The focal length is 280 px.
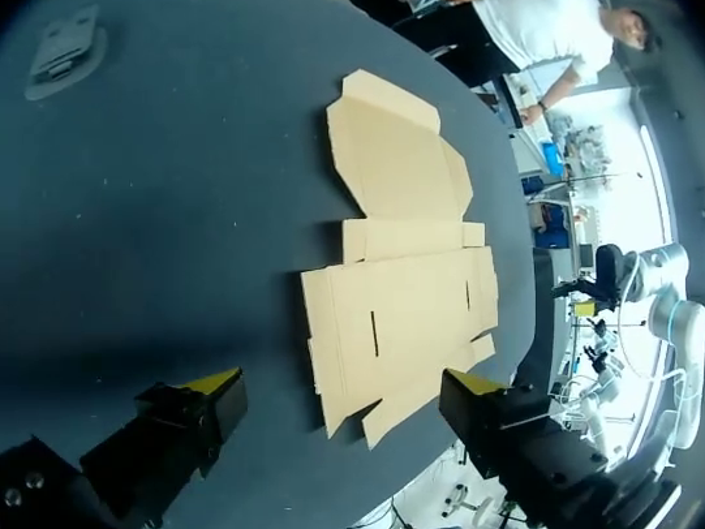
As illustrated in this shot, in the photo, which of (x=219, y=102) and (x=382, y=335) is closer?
(x=219, y=102)

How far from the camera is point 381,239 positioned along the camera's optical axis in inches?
10.52

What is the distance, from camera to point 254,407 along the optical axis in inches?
6.77

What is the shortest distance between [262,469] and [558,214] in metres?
4.37

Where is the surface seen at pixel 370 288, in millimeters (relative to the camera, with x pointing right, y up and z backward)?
(17, -22, -253)

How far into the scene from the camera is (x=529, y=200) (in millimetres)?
3274

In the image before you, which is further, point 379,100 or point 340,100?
point 379,100

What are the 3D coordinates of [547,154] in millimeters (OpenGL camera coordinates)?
(1347, 776, -1427)

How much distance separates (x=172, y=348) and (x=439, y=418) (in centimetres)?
33.6

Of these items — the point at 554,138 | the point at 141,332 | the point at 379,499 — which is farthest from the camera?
the point at 554,138

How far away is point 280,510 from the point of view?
16.6cm

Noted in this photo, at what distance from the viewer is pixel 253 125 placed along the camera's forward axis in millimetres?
191

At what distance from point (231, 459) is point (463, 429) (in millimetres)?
170

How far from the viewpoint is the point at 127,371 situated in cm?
11.8

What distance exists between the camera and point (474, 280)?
0.39m

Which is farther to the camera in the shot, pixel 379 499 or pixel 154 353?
pixel 379 499

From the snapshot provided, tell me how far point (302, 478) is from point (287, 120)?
0.32 meters

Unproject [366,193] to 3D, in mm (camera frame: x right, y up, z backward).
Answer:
(14, 69, -261)

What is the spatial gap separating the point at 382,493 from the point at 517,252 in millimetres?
579

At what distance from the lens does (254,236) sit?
0.19 metres

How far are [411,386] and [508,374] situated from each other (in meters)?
0.39

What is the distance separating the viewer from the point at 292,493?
17.6 cm

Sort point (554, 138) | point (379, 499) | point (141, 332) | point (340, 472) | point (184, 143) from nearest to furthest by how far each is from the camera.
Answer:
point (141, 332)
point (184, 143)
point (340, 472)
point (379, 499)
point (554, 138)
